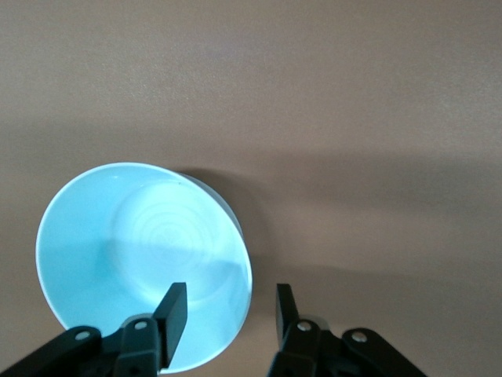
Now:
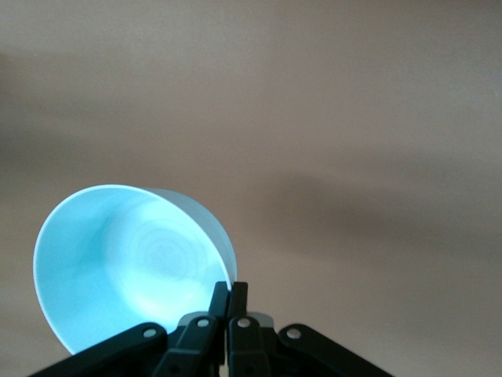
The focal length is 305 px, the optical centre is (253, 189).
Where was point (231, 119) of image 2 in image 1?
[266, 238]
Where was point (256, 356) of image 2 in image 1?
on the gripper
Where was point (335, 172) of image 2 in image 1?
out of view
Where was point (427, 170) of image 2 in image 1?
out of view
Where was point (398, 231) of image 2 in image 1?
out of view
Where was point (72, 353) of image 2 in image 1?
moved
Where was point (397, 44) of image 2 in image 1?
out of view
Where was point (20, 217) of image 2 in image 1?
out of view
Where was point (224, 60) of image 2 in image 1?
[246, 105]
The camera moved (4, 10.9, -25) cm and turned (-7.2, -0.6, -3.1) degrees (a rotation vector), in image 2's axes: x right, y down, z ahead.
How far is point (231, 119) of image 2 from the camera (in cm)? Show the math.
In image 1: (266, 238)
Lens distortion: small
Without the rotation = (266, 238) rotated by (7.2, 0.6, 3.1) degrees = (267, 200)
Parallax in y = 200 - 119 = 81 px
Pixels from centre = 200 - 189 = 11 px
Depth = (focal length * move down - pixels from centre * move ahead) / parallax = (305 * 10.9 - 11 * (-25)) / 81 = (3324.5 - (-275)) / 81 = 3599.5 / 81 = 44.4 cm
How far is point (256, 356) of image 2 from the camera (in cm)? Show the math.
In image 1: it moves with the camera, so can't triangulate
Estimated depth: about 9.2 cm
